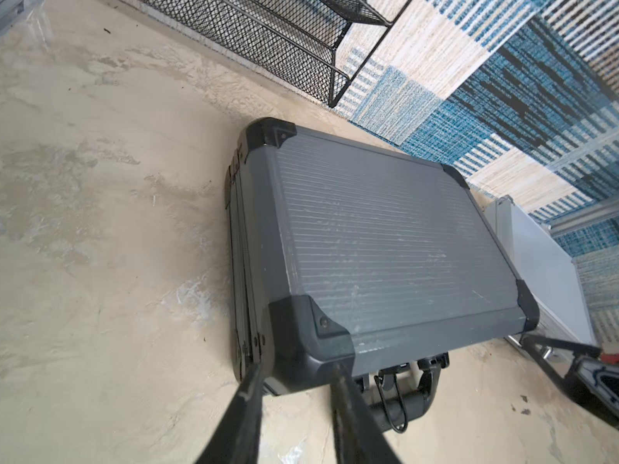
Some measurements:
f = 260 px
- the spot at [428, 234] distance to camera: 275mm.
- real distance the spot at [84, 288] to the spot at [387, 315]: 244mm.
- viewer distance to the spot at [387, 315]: 202mm.
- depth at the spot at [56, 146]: 236mm.
